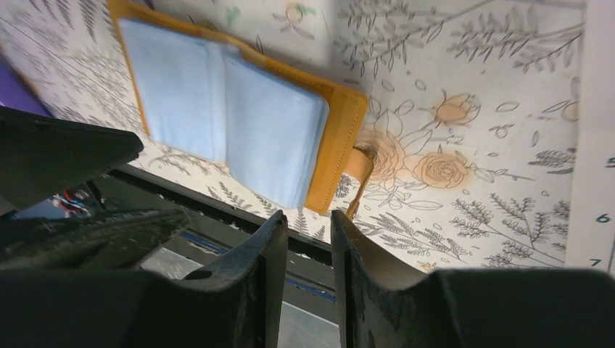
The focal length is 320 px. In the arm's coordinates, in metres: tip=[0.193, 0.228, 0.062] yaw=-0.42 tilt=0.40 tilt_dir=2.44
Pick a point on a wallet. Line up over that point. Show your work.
Wallet: pixel (263, 119)
Going straight down, the gripper lands at: (342, 152)
Error right in the picture ≈ -0.046 m
Error up in the picture ≈ 0.017 m
Picture right, in the arm's axes = (cos(yaw), sin(yaw)) = (cos(-0.42), sin(-0.42)) = (0.913, -0.408)
Picture up, in the arm's axes = (-sin(yaw), cos(yaw)) = (0.408, 0.913)
Move = error right * picture right + error up * picture up = -0.046 * (0.913, -0.408) + 0.017 * (0.408, 0.913) = (-0.035, 0.034) m
New position = tip + move = (0.193, 0.228) + (-0.035, 0.034) = (0.158, 0.262) m
Length of the move = sqrt((-0.035)^2 + 0.034^2) = 0.049 m
Lined up already (within 0.02 m)? 0.049 >= 0.02, so no
